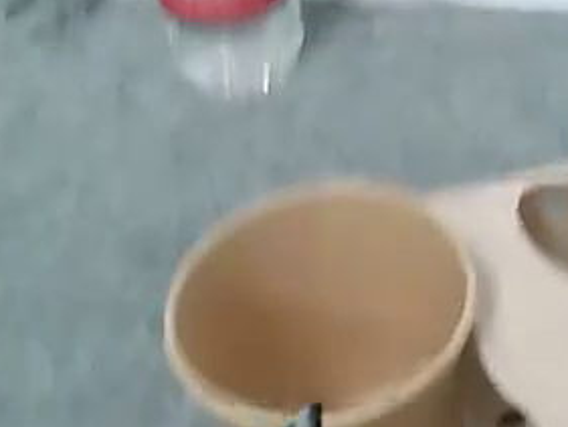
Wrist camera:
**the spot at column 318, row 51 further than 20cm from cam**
yes

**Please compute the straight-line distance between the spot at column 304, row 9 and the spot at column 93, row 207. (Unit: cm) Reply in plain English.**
From the spot at column 304, row 9 to the spot at column 93, row 207 it is 14.9cm.

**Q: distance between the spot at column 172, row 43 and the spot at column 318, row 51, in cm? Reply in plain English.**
Taking depth into account, the spot at column 172, row 43 and the spot at column 318, row 51 are 6.2cm apart.

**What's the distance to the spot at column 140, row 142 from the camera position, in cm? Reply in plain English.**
By my estimate, the spot at column 140, row 142 is 37.6cm from the camera.

